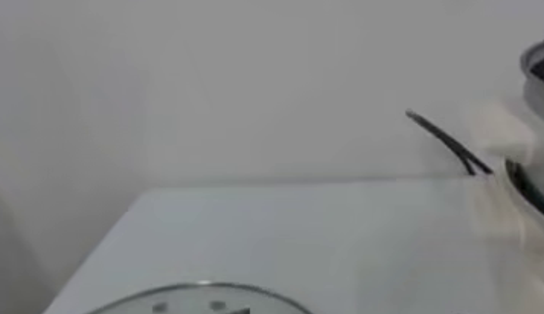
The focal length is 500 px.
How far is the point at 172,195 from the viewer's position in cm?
71.0

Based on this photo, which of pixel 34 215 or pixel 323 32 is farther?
pixel 34 215

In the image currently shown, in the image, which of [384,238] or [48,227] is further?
[48,227]

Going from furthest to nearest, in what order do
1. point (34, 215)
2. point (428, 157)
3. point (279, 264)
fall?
point (34, 215), point (428, 157), point (279, 264)

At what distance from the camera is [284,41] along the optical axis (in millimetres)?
637

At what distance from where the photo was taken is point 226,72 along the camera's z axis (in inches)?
25.97

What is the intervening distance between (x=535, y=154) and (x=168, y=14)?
49.0 cm

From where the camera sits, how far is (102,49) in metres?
0.67

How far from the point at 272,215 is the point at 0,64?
0.40 metres

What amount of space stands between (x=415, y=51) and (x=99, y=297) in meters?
0.46

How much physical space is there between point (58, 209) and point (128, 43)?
0.28 meters

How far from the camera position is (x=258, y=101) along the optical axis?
26.36 inches

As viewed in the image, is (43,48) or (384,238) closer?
(384,238)

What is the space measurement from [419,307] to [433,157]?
0.905 feet

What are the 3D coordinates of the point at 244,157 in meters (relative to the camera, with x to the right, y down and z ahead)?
(-0.035, 0.002, 0.702)

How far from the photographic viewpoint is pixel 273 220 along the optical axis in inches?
24.28

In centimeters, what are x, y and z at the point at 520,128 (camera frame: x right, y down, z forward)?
(14.4, -1.7, 28.0)

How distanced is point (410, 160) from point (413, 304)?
26.7 centimetres

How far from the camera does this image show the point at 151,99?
68.6 centimetres

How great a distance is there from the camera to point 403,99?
2.115 ft

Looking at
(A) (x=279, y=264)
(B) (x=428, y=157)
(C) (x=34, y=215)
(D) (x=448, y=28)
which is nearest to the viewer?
(A) (x=279, y=264)

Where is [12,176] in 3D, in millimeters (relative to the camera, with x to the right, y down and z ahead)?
(-365, 29, 753)

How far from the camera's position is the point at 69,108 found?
2.309ft
